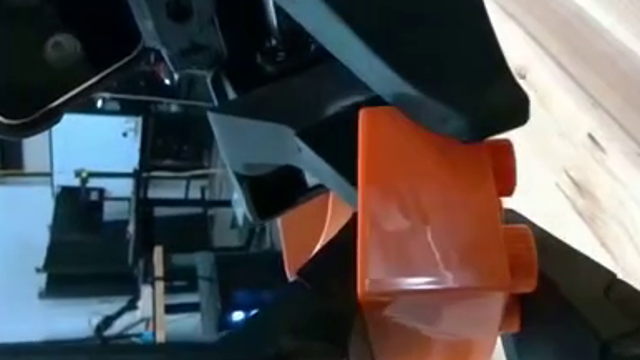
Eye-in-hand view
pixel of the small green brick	Not in the image.
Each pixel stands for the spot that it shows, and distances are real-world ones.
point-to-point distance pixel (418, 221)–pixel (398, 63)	2 centimetres.
